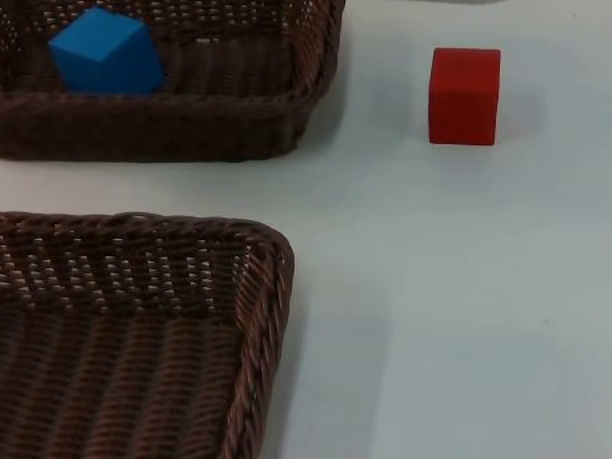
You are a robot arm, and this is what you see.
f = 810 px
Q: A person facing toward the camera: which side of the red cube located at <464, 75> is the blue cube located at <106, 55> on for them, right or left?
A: right
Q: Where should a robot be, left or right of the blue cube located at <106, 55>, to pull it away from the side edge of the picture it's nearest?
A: right
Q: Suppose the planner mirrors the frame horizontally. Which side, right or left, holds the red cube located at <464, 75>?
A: left
